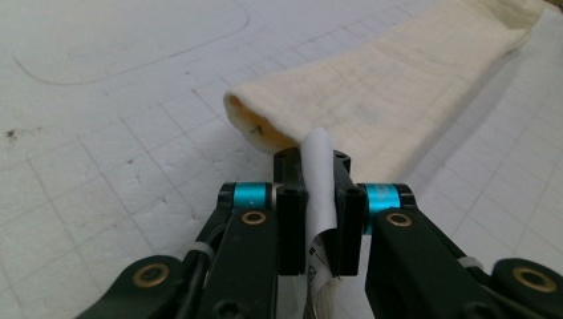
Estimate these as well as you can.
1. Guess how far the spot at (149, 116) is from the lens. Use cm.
Its depth is about 15 cm.
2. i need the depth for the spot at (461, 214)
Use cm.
I'd say 14 cm.
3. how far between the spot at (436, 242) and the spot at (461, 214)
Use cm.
Looks like 9 cm.
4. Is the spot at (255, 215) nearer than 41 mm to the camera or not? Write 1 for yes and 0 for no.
0
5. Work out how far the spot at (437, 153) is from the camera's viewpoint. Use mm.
The camera is 162 mm from the spot at (437, 153).
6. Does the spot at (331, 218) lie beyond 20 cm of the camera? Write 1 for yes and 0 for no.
0
